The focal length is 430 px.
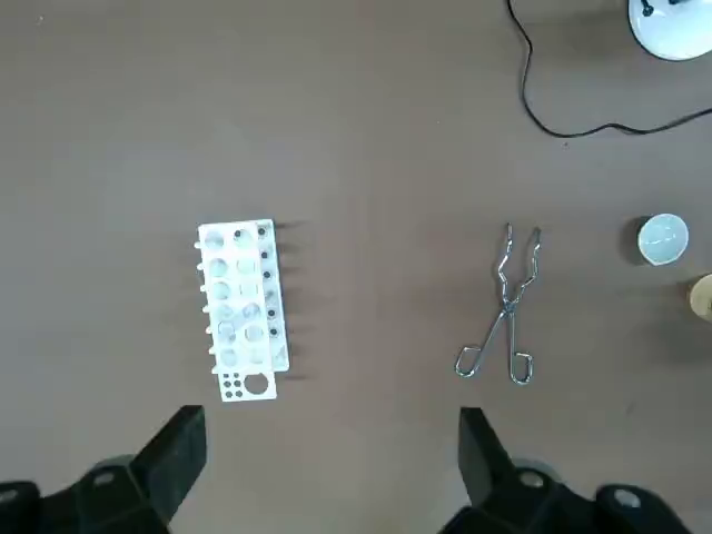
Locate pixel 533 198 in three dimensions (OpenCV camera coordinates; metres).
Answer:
(0.239, -0.102, 0.587)

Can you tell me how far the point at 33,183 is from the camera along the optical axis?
59.9 centimetres

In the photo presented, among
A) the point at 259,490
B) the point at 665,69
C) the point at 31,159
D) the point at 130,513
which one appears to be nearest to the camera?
the point at 130,513

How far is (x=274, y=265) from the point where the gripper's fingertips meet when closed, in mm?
464

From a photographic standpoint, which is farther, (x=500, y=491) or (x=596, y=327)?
(x=596, y=327)

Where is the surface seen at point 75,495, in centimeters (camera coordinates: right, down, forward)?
(-6.1, 4.8, 9.2)

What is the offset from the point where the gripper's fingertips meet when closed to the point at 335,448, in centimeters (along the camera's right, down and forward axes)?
(-2.6, 21.8, 50.2)

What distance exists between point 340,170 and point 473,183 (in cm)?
18.0

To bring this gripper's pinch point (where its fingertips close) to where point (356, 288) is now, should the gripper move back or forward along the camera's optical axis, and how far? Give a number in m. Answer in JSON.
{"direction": "forward", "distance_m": 0.458}

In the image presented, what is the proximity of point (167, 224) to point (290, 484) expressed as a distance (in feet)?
1.431

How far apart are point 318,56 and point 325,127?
9.0 centimetres

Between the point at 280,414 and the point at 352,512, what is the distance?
19.8 centimetres

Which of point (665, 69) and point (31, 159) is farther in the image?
point (31, 159)

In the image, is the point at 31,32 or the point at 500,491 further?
the point at 31,32

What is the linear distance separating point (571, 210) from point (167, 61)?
57.9 cm

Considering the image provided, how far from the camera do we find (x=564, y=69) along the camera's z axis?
21.95 inches

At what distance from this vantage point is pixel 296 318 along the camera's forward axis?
624 mm

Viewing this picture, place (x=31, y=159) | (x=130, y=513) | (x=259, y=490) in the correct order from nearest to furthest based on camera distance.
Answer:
(x=130, y=513), (x=31, y=159), (x=259, y=490)

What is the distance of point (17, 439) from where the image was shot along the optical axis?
0.667 m

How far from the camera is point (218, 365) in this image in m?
0.539

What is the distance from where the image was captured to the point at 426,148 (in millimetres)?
579

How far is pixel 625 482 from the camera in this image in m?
0.657

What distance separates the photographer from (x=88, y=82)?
0.574 metres

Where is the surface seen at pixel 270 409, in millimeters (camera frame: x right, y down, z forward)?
(-131, 206, 649)

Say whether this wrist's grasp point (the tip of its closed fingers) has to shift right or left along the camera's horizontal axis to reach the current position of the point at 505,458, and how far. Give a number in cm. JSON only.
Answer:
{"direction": "right", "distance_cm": 4.5}

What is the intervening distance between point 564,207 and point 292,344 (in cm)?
42.8

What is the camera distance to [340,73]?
0.565 meters
